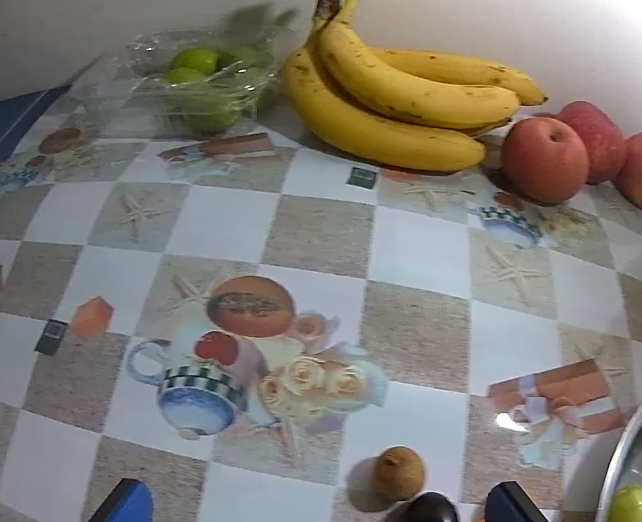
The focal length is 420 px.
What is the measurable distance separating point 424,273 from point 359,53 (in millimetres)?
174

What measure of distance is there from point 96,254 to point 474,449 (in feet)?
0.890

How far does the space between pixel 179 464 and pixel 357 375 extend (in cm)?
10.7

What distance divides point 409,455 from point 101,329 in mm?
193

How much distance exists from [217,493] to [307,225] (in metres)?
0.174

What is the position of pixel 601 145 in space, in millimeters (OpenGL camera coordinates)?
(244, 119, -301)

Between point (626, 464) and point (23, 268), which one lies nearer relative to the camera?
point (626, 464)

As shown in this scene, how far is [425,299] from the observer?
24.6cm

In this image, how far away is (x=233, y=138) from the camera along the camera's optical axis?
13.29 inches

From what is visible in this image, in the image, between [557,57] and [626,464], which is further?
[557,57]

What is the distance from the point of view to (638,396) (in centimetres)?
21.2

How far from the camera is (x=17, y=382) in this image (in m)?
0.206

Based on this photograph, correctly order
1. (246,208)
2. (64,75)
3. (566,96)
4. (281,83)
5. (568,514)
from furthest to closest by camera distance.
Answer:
(64,75)
(566,96)
(281,83)
(246,208)
(568,514)

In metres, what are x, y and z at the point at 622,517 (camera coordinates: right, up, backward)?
(0.164, -0.122, -0.144)

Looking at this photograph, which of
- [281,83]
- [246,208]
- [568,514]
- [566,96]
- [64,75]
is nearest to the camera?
[568,514]

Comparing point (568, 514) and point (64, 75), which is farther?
point (64, 75)

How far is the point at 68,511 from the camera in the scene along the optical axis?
0.163 meters

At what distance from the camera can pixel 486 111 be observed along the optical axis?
28.5 centimetres

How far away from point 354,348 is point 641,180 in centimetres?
33.0

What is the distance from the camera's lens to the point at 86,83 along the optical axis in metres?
0.326

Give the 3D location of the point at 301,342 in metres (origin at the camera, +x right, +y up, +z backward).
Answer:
(-0.011, -0.045, -0.228)

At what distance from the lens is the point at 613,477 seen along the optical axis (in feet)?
0.507

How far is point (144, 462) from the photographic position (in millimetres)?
184
